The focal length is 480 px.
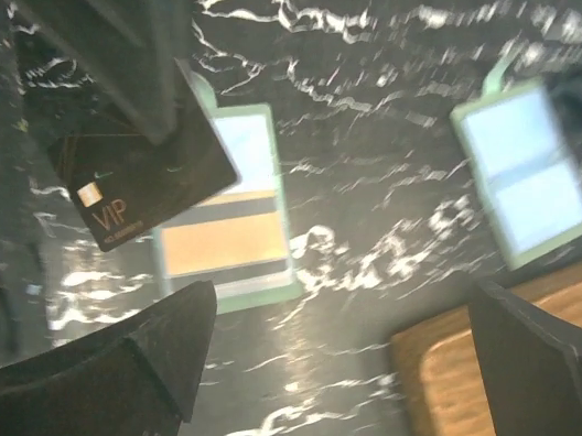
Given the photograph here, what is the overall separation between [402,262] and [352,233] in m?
0.052

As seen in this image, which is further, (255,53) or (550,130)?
(550,130)

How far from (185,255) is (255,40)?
18.7 cm

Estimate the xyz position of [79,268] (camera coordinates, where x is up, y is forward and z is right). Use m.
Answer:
(-0.037, 0.368, -0.153)

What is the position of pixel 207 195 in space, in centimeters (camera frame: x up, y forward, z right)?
(0.9, 20.2, -3.3)

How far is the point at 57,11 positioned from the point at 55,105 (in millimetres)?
203

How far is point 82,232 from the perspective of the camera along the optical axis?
371 mm

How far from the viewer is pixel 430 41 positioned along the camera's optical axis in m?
0.433

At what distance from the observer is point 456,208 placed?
1.387 feet

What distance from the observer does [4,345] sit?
1.179 ft

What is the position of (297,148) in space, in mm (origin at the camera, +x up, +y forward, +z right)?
(58, 403, 6)

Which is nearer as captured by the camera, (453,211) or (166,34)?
(166,34)

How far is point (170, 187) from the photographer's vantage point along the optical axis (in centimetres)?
20.8

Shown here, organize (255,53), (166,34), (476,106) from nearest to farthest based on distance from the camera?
(166,34), (255,53), (476,106)

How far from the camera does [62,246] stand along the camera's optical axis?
14.48 inches

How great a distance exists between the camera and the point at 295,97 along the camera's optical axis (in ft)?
1.336

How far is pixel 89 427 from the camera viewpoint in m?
0.080

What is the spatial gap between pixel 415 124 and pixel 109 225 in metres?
0.291

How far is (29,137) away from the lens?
0.372 meters

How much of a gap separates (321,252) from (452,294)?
0.415ft

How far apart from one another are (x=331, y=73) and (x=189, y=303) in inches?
12.88

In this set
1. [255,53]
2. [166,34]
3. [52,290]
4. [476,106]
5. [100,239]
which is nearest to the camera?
[166,34]

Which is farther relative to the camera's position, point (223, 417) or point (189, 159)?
point (223, 417)
